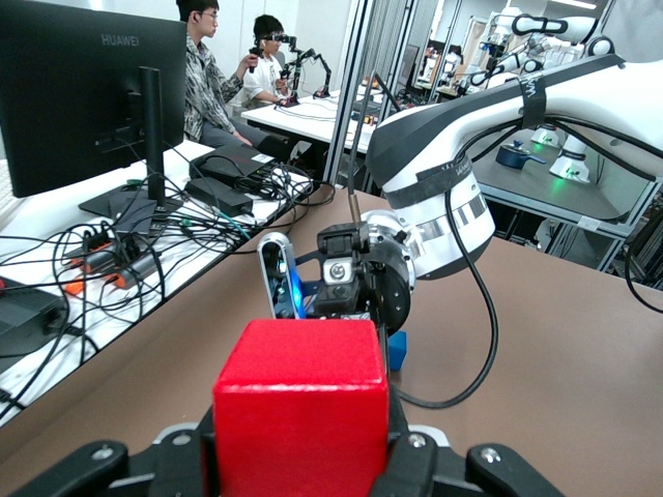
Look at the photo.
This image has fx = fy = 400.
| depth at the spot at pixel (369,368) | 121 millimetres |
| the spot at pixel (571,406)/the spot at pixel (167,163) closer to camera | The spot at pixel (571,406) |
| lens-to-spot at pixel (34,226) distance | 853 millimetres |
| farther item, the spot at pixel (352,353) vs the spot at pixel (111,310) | The spot at pixel (111,310) |
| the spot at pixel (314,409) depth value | 112 millimetres |
